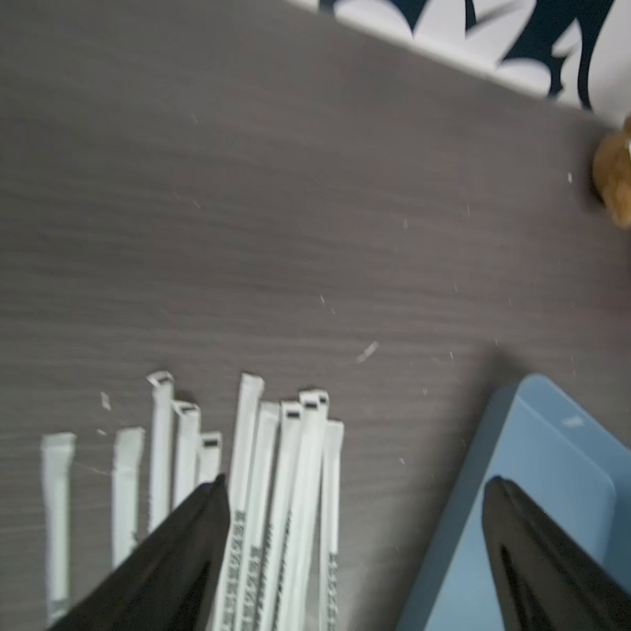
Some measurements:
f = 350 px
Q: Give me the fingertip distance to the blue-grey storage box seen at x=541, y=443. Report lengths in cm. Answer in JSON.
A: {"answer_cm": 30.1}
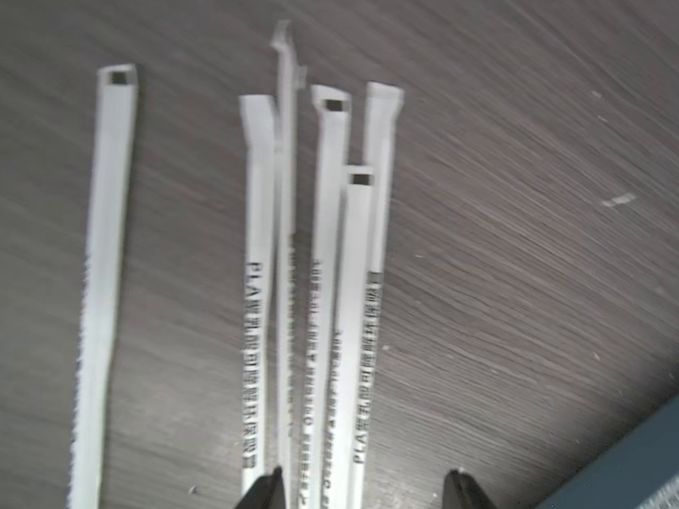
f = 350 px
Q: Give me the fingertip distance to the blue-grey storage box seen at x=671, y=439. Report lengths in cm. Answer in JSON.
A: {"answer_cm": 20.0}
